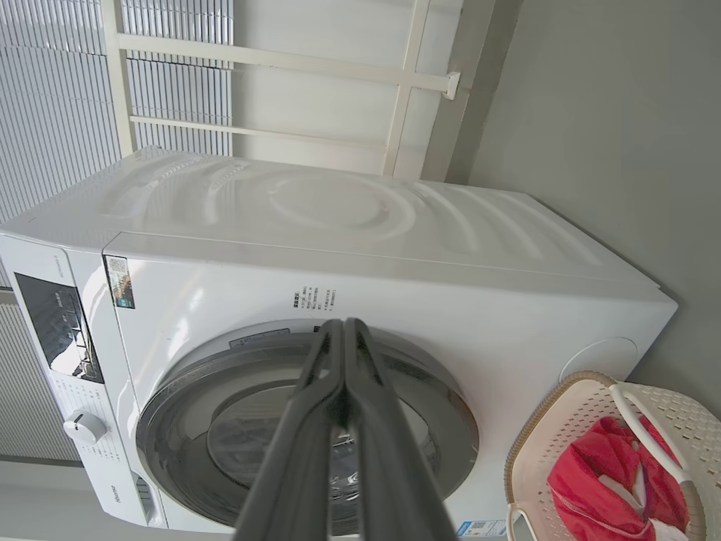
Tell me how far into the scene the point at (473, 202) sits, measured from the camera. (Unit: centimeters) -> I'd say 69.5 cm.
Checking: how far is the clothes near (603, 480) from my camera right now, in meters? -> 0.444 m, roughly.
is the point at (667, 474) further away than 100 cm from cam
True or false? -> false
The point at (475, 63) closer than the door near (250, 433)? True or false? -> false
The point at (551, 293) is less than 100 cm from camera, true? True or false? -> true
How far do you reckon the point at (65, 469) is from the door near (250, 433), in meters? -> Around 2.138 m.
